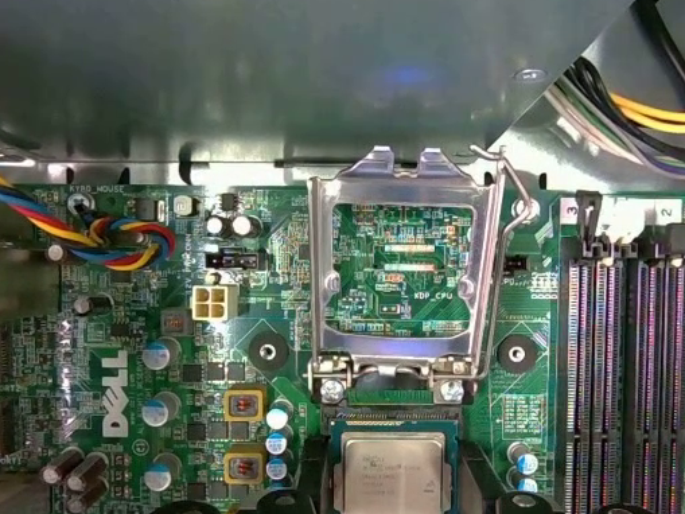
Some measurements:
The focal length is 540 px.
- Is the socket at [392, 413] more distant from the camera than 10 inches?
- No
- Find the depth of pixel [295, 304].
- I'd estimate 6.3 inches.
- Is pixel [225, 398] out past 9 inches from the camera?
- No
- depth of pixel [557, 18]
- It's 2.8 inches away.
- how far the socket at [392, 413] from pixel [557, 18]
- Approximately 4.5 inches.
- Estimate the camera's range to pixel [105, 503].
- It's about 6.3 inches away.
- need distance pixel [111, 186] to pixel [225, 398]
- About 2.8 inches apart.
